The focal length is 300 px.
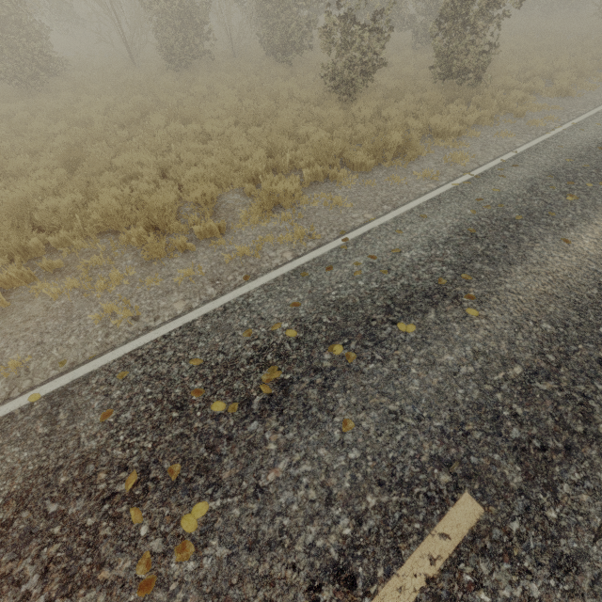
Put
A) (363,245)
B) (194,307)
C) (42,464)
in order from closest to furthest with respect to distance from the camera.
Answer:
(42,464)
(194,307)
(363,245)

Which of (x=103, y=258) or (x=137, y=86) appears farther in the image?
(x=137, y=86)

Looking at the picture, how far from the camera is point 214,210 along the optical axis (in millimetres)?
6574

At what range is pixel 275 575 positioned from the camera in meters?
2.29

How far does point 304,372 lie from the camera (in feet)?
11.5

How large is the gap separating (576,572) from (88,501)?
398 cm

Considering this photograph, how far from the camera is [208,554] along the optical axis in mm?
2396

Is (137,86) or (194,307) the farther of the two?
(137,86)

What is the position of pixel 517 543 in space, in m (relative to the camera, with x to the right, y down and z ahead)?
(1.70, 1.90, 2.36)

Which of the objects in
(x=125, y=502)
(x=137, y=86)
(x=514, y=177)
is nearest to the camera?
(x=125, y=502)

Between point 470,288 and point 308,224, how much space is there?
10.4 feet

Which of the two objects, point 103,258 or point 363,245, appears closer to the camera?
point 363,245

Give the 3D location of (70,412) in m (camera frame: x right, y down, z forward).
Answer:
(-2.56, 1.24, 3.34)

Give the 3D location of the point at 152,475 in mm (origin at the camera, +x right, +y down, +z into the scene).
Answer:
(-1390, 1637, 2824)

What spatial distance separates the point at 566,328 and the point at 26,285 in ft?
26.2

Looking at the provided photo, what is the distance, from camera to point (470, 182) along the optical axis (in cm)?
654

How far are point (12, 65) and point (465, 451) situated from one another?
21.1m

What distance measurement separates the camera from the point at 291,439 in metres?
2.97

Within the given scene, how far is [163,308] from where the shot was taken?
4609mm

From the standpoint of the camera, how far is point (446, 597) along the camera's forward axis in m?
2.17

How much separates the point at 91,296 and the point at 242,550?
434cm

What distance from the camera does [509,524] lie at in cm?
244

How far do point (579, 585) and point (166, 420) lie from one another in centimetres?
369
